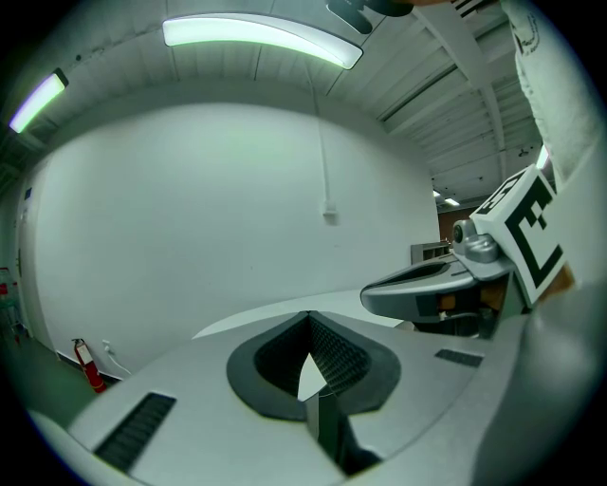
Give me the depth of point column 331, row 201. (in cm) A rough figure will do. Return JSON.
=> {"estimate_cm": 93}
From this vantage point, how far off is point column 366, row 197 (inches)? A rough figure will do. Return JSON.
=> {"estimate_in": 43}
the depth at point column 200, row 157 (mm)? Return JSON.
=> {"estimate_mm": 690}
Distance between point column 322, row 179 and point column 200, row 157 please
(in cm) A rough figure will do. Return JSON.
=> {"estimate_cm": 82}
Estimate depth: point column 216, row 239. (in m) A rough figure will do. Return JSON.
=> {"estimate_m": 0.72}
